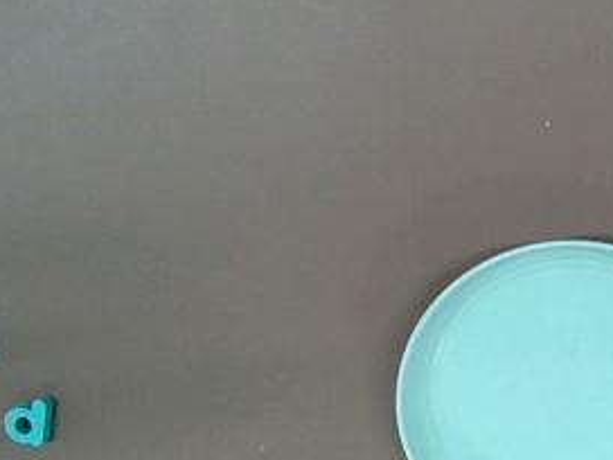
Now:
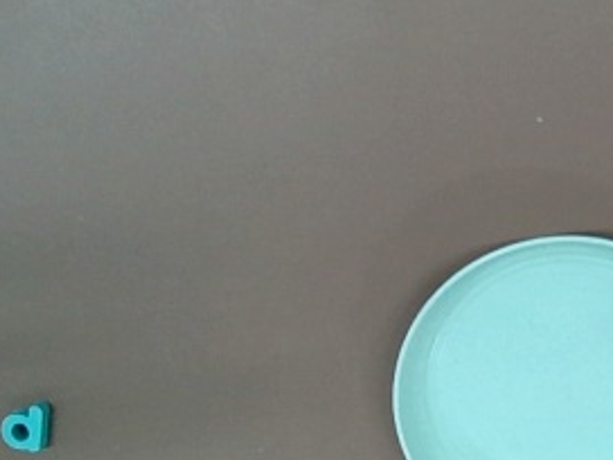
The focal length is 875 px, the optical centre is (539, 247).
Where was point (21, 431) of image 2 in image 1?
[24, 425]
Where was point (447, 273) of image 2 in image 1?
[452, 276]
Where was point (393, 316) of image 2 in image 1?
[397, 317]
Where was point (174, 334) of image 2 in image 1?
[179, 331]
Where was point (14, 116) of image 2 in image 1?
[24, 110]
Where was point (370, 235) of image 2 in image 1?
[376, 236]
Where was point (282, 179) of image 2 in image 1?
[290, 178]
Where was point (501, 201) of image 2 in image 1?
[508, 205]
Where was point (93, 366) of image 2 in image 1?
[97, 361]
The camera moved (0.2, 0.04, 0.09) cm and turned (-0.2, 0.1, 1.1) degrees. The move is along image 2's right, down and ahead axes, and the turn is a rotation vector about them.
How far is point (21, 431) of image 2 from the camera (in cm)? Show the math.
Match in image 1: (24, 425)
Lens distortion: too large to triangulate
Depth by eye ≈ 52.8 cm
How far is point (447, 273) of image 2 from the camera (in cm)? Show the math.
Match in image 1: (452, 276)
Lens distortion: small
Without the rotation = (452, 276) rotated by (0.2, -0.1, -1.1) degrees = (451, 275)
Disparity in x = 451 − 447 = 4 px, too small to triangulate
Depth by eye ≈ 49.4 cm
